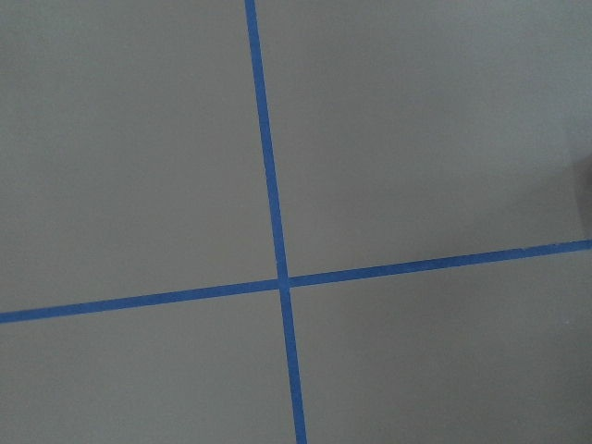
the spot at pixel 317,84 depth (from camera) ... 16 inches
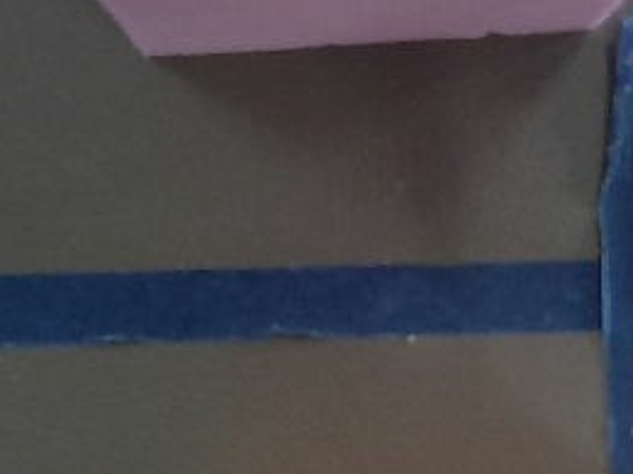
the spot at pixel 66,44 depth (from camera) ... 6 inches
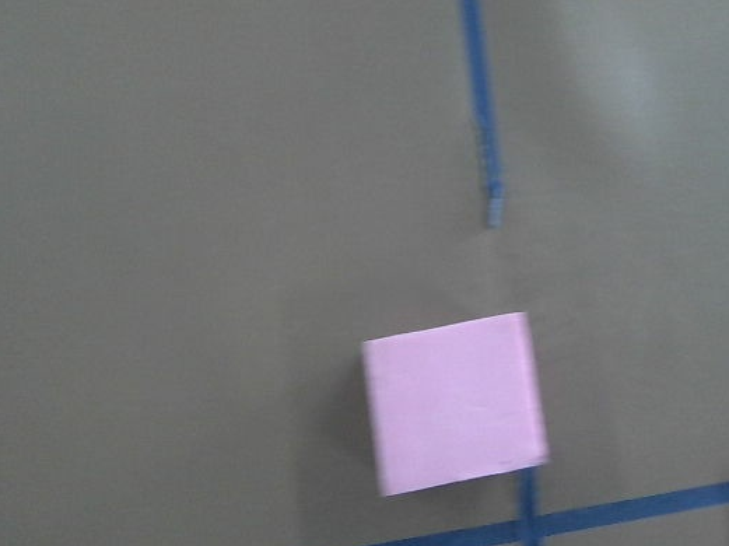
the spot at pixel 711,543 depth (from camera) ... 12 inches
